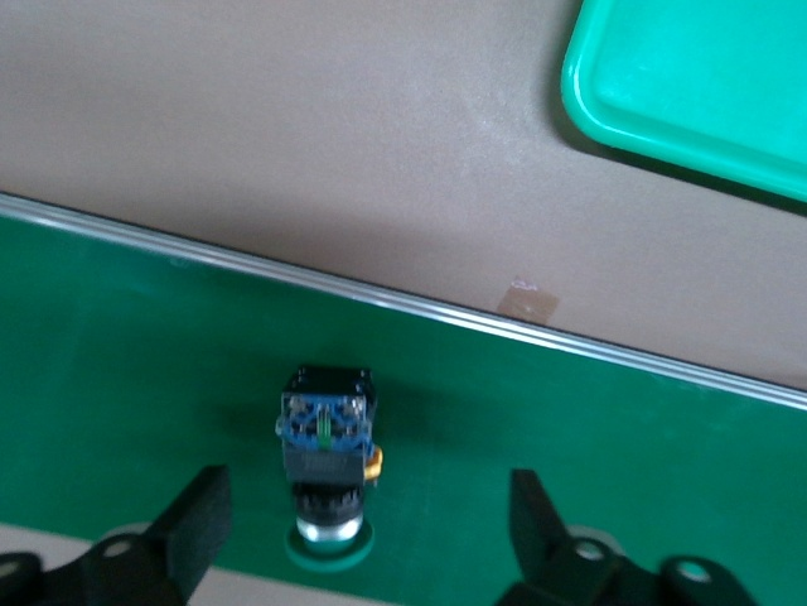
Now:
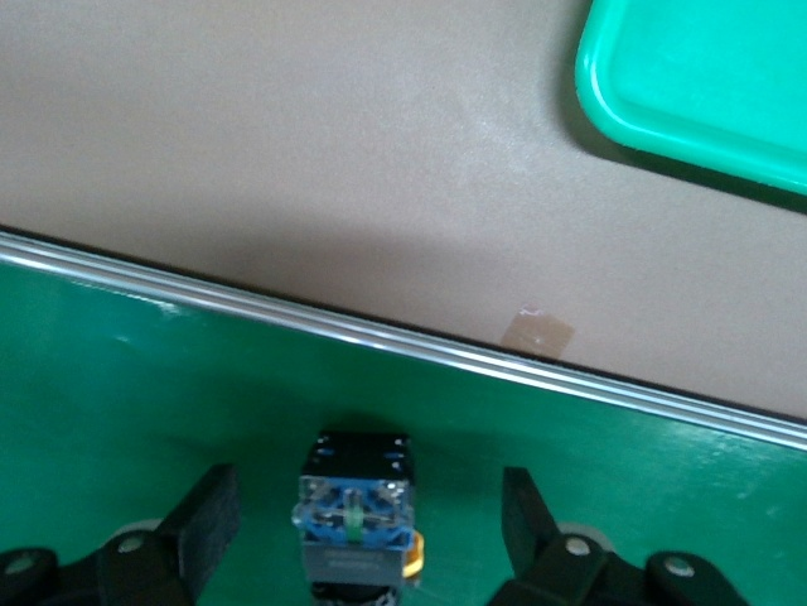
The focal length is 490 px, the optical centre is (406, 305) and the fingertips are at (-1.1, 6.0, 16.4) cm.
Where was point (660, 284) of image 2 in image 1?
[633, 261]
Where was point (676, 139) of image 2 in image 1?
[644, 138]
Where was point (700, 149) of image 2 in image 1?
[665, 147]
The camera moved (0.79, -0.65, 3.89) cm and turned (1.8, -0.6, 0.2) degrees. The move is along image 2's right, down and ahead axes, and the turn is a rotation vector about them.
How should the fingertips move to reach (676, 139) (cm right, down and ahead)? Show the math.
Match in image 1: (644, 138)
Lens distortion: small
Without the rotation = (644, 138) rotated by (-1.8, 0.6, -0.2) degrees = (647, 153)
Shift in x = 647 - 676 = -29 px
Pixels from centre = 647 - 406 = 241 px
Depth = (focal length · move right - pixels from centre · move ahead) / shift = (490 · 0.79 - 241 · 3.89) / (-29) = (387.1 - 937.49) / (-29) = -550.39 / (-29) = 19.0 cm
Right of the camera = (x - centre x) · depth / focal length = (676 - 406) · 19.0 / 490 = 10.5 cm
Down from the camera = (y - centre y) · depth / focal length = (139 - 305) · 19.0 / 490 = -6.4 cm
Offset = (right, down, depth) - fingertips = (10.5, -6.4, 19.0) - (-1.1, 6.0, 16.4) = (11.6, -12.4, 2.6) cm
Between the fingers? no
